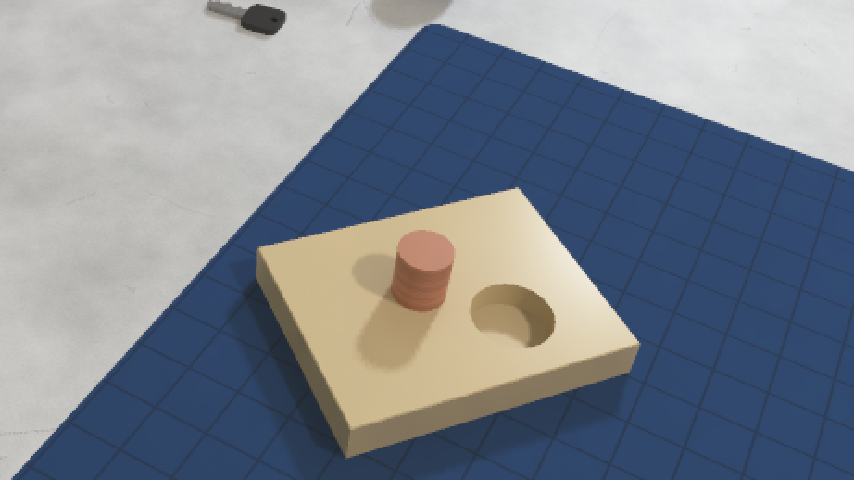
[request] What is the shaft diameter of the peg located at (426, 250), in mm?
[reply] 21 mm
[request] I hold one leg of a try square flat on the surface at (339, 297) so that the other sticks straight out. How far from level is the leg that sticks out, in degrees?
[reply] 90 degrees
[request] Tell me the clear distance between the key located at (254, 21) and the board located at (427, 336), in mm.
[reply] 160 mm
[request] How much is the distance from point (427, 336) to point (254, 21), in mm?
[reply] 234 mm
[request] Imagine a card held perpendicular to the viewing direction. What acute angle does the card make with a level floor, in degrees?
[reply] 47 degrees
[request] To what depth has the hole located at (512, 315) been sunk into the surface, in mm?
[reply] 12 mm
